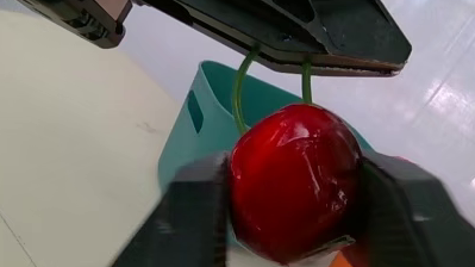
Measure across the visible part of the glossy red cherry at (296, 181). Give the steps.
Actual size: about 3.1 cm
Edge pixels: (296, 104), (296, 261)
Size in pixels = 261 - 104 = 157 px
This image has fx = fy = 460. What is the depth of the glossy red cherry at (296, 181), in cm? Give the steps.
Depth = focal length * actual size / size in pixels = 460 * 3.1 / 157 = 9.1 cm
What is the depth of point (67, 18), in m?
0.119
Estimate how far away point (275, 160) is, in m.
0.086
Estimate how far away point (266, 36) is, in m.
0.104
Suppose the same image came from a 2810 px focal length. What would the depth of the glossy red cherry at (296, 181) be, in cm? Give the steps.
Depth = focal length * actual size / size in pixels = 2810 * 3.1 / 157 = 55.5 cm
